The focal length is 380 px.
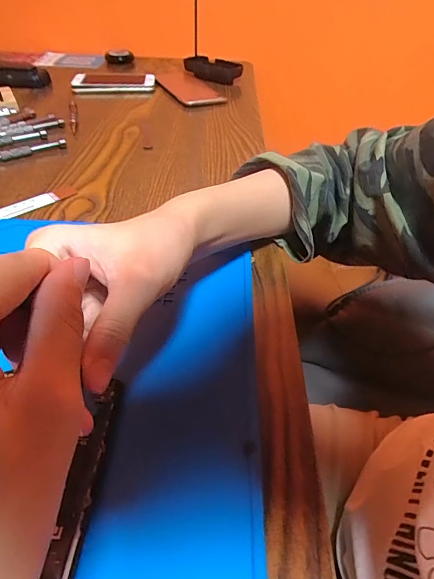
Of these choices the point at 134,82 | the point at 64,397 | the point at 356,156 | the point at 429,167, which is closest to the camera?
the point at 64,397

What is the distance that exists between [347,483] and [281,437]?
11.11 inches

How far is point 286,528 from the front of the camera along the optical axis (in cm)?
17.7

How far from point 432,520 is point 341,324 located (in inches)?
13.99

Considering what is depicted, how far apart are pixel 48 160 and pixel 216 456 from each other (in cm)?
39.9

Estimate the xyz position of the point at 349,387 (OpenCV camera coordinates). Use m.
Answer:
(0.206, 0.152, 0.585)

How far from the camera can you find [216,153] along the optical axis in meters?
0.47

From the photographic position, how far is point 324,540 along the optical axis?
6.86 inches

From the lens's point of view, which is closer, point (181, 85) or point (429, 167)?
point (429, 167)

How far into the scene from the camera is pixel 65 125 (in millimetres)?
513

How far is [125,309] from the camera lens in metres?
0.17

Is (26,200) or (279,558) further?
(26,200)

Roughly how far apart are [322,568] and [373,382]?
17.63 inches

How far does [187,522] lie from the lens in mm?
176

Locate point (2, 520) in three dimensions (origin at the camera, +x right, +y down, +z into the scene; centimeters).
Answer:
(-4.5, 4.9, 8.0)

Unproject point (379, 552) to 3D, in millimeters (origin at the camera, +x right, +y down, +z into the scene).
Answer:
(144, 233, 334)

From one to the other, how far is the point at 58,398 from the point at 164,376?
0.13 meters

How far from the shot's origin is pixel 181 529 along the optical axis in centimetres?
17.4

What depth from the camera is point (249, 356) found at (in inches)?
9.61

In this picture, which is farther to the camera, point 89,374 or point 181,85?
point 181,85

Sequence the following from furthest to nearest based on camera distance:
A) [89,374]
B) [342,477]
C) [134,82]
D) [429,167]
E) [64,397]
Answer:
[134,82], [342,477], [429,167], [89,374], [64,397]

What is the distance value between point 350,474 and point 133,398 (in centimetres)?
32.9

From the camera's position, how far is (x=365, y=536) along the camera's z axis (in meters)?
0.35
